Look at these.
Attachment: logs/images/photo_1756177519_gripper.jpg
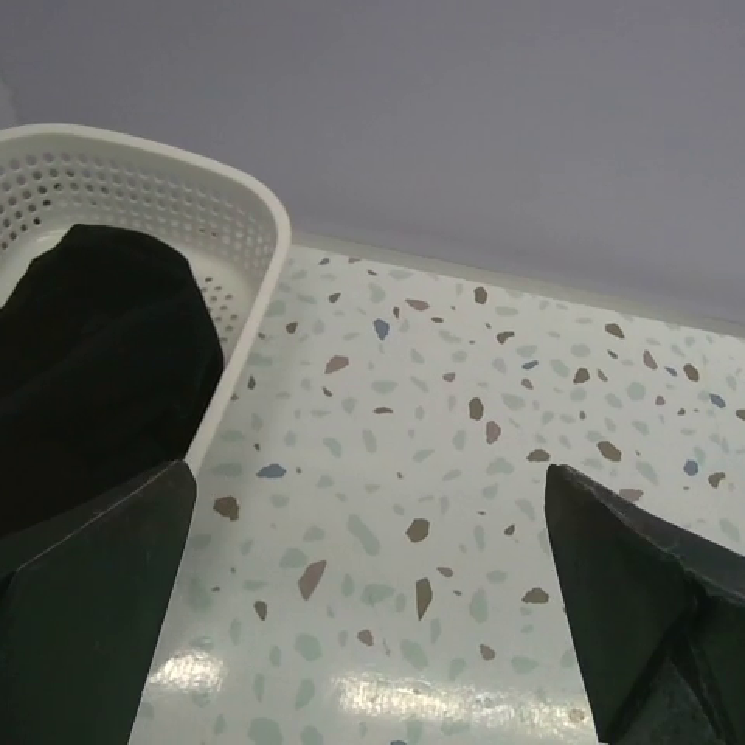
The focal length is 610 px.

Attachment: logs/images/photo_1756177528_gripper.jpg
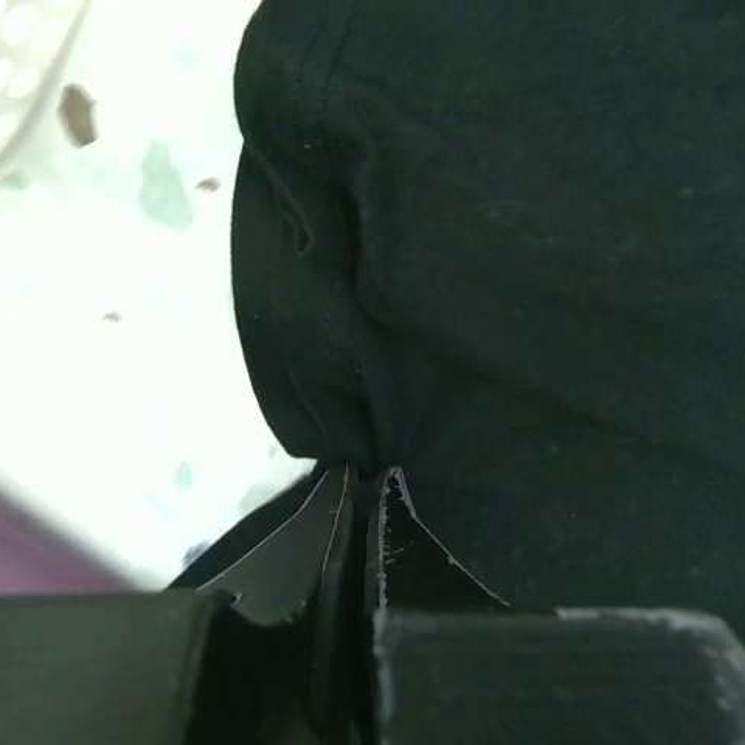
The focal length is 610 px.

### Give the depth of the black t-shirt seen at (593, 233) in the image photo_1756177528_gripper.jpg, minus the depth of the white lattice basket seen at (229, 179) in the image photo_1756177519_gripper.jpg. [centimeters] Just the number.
-30

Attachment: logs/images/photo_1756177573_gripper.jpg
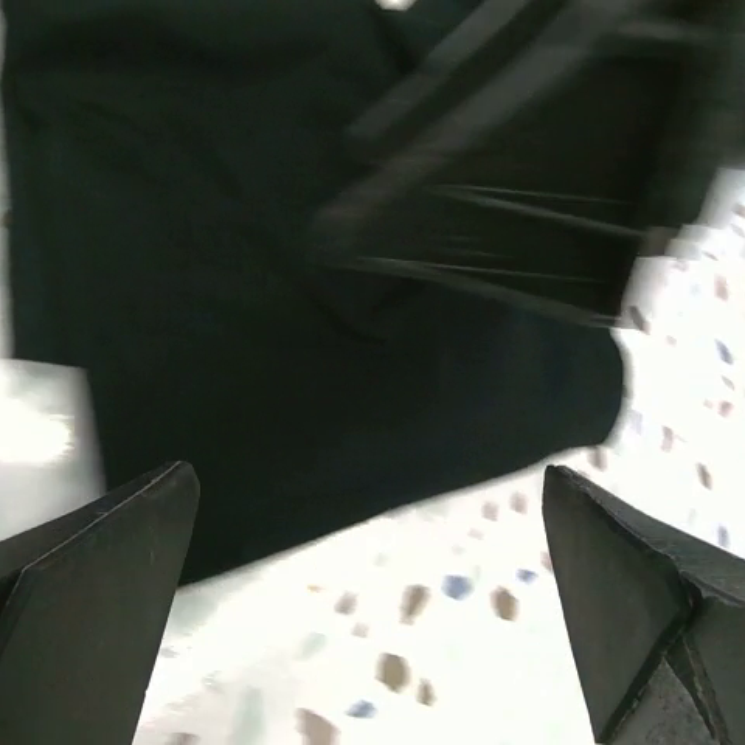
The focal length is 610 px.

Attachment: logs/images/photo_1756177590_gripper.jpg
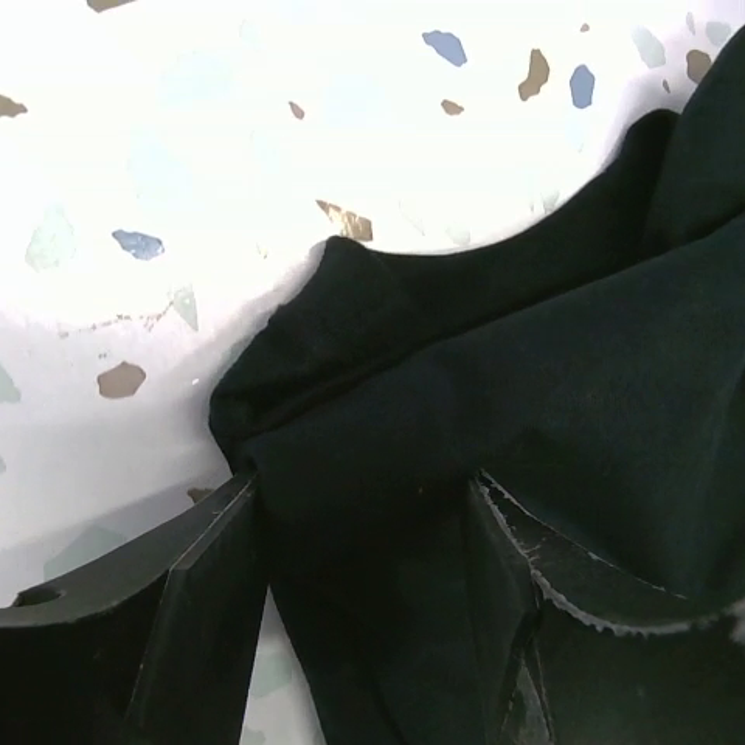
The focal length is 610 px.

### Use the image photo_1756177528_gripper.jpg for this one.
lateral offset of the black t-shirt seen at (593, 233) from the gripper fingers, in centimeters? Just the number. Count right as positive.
5

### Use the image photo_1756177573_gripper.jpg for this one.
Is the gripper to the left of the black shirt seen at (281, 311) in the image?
no

